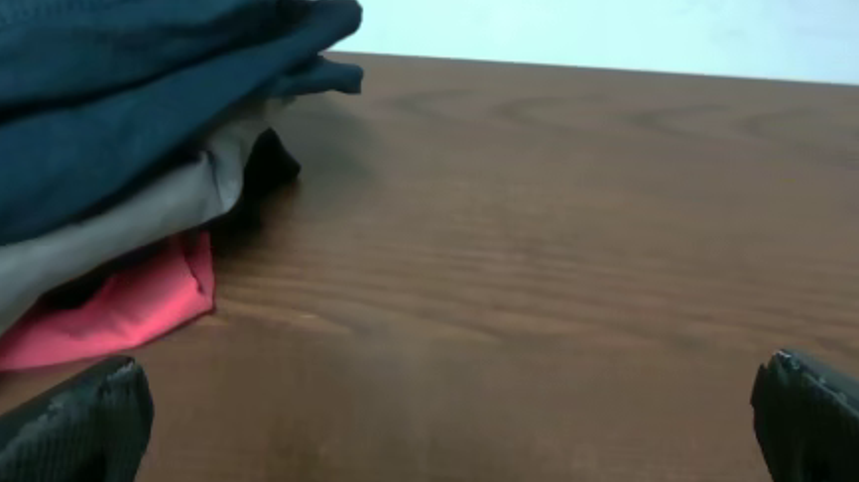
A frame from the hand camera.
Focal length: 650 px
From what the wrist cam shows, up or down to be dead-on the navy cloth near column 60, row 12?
up
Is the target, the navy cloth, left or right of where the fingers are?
left
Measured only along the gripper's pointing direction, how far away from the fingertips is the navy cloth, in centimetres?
13.7
